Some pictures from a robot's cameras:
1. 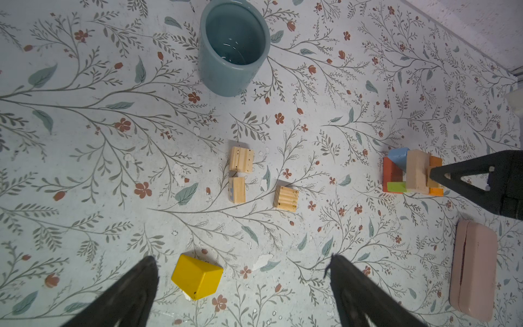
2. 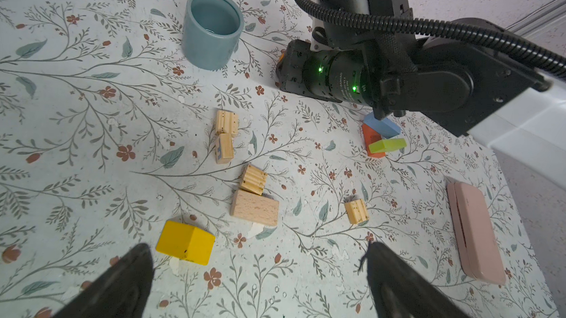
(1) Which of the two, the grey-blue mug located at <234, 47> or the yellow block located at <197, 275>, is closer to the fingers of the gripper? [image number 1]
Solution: yellow block
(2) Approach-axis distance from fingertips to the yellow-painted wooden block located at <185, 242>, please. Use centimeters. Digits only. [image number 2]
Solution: 9.5
